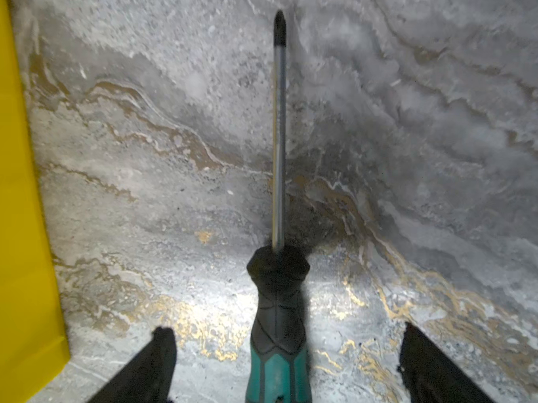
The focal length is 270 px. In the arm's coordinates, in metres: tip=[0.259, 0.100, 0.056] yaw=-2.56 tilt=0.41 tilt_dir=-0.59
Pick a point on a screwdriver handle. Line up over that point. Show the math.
Screwdriver handle: pixel (277, 395)
Spot straight below the gripper: (298, 304)
Error right in the picture: about -0.008 m
Error up in the picture: about -0.037 m
Picture right, in the arm's axes = (cos(yaw), sin(yaw)) = (cos(-2.56), sin(-2.56)) = (-0.836, -0.549)
Picture up, in the arm's axes = (-sin(yaw), cos(yaw)) = (0.549, -0.836)
Move = error right * picture right + error up * picture up = -0.008 * (-0.836, -0.549) + (-0.037) * (0.549, -0.836) = (-0.014, 0.035) m
Target = tip + move = (0.259, 0.100) + (-0.014, 0.035) = (0.245, 0.135) m
Distance to move = sqrt((-0.014)^2 + 0.035^2) = 0.038 m
Lined up before moving (within 0.02 m)? 0.038 >= 0.02, so no
